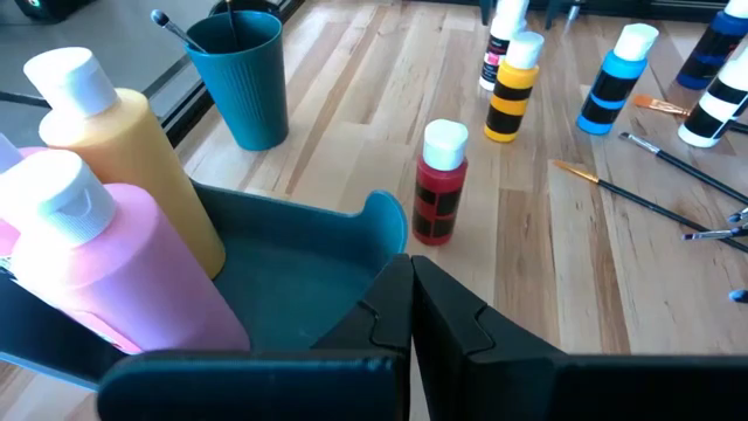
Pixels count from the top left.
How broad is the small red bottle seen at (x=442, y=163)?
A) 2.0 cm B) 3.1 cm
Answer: B
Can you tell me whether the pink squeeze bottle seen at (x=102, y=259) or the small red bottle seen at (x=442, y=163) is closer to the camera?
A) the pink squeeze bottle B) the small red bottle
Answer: A
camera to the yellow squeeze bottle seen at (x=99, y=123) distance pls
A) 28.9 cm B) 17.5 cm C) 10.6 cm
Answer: B
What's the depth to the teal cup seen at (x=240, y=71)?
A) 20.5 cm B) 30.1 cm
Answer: B
